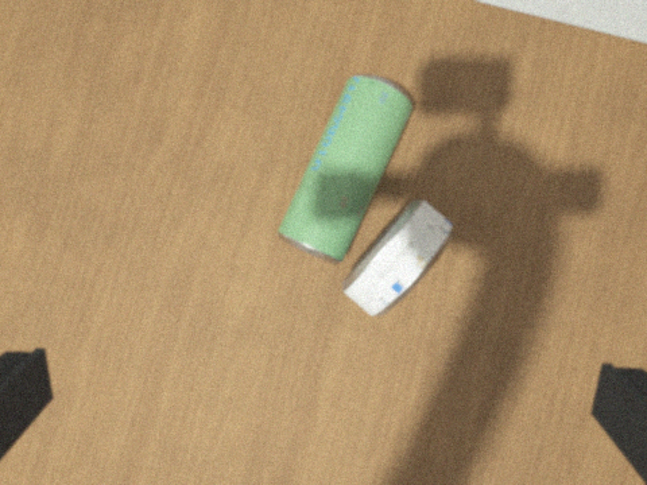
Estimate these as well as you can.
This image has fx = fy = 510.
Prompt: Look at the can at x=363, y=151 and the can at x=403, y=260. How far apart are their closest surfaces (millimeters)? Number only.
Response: 9

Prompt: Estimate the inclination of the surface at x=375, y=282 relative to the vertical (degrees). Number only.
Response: 56

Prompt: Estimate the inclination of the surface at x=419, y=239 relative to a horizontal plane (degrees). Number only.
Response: 21

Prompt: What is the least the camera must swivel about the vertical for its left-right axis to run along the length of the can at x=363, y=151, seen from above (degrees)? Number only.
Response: 65

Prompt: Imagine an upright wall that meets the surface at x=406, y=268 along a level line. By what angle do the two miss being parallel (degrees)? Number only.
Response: 83

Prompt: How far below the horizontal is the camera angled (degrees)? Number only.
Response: 87

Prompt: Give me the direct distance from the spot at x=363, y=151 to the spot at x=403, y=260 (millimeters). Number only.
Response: 86

